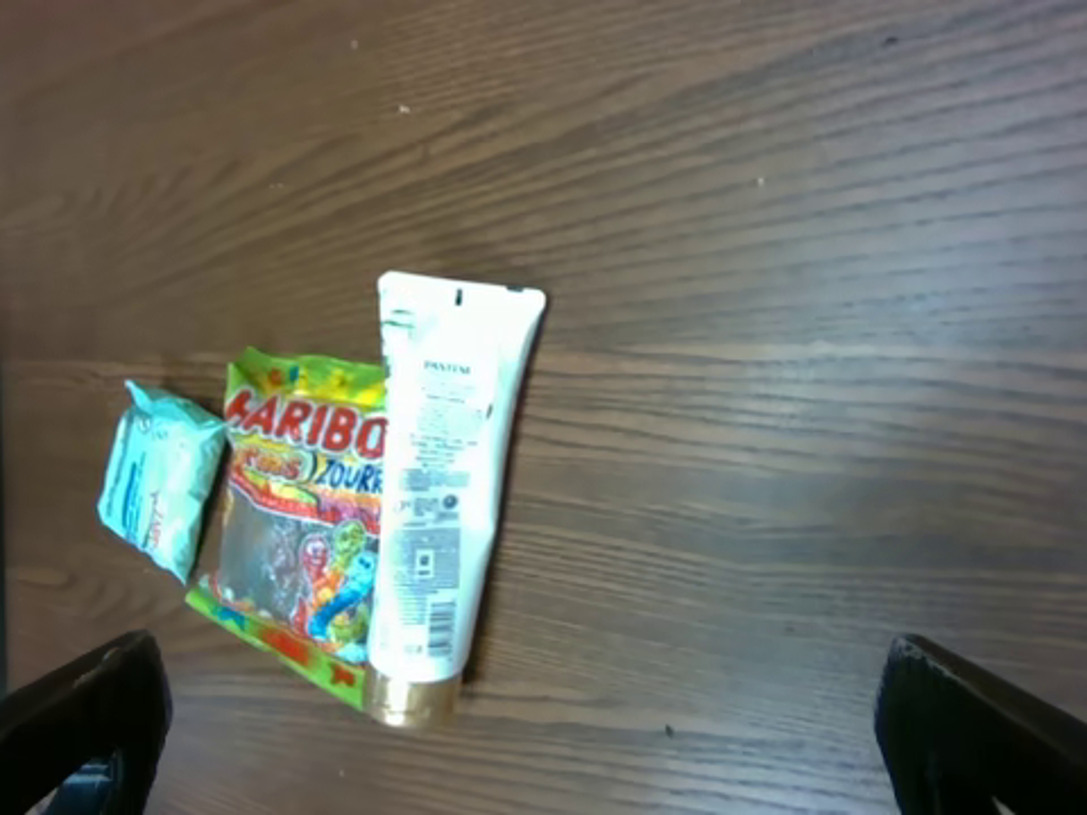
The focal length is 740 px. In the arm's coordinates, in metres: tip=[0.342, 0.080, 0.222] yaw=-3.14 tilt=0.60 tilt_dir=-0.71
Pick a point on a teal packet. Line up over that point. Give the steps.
Teal packet: pixel (170, 431)
Where the gripper would land: (785, 466)
Offset right in the picture ≈ -0.346 m
Offset up in the picture ≈ 0.001 m
Picture right, in the arm's axes = (cos(yaw), sin(yaw)) = (cos(-3.14), sin(-3.14)) = (-1.000, -0.002)
Picture up, in the arm's axes = (-sin(yaw), cos(yaw)) = (0.002, -1.000)
Move = offset right × picture right + offset up × picture up = -0.346 × (-1.000, -0.002) + 0.001 × (0.002, -1.000) = (0.346, 0.000) m
New position = tip + move = (0.342, 0.080) + (0.346, 0.000) = (0.688, 0.080) m
Length of the move = √(0.346² + 0.000²) = 0.346 m
Lined up before the move (within 0.02 m)? 0.346 ≥ 0.02, so no
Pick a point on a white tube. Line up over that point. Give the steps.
White tube: pixel (458, 327)
Where the gripper would land: (785, 466)
Offset right in the picture ≈ -0.142 m
Offset up in the picture ≈ 0.058 m
Picture right, in the arm's axes = (cos(yaw), sin(yaw)) = (cos(-3.14), sin(-3.14)) = (-1.000, -0.002)
Picture up, in the arm's axes = (-sin(yaw), cos(yaw)) = (0.002, -1.000)
Move = offset right × picture right + offset up × picture up = -0.142 × (-1.000, -0.002) + 0.058 × (0.002, -1.000) = (0.142, -0.058) m
New position = tip + move = (0.342, 0.080) + (0.142, -0.058) = (0.484, 0.022) m
Length of the move = √(0.142² + (-0.058)²) = 0.153 m
Lined up before the move (within 0.02 m)? 0.153 ≥ 0.02, so no
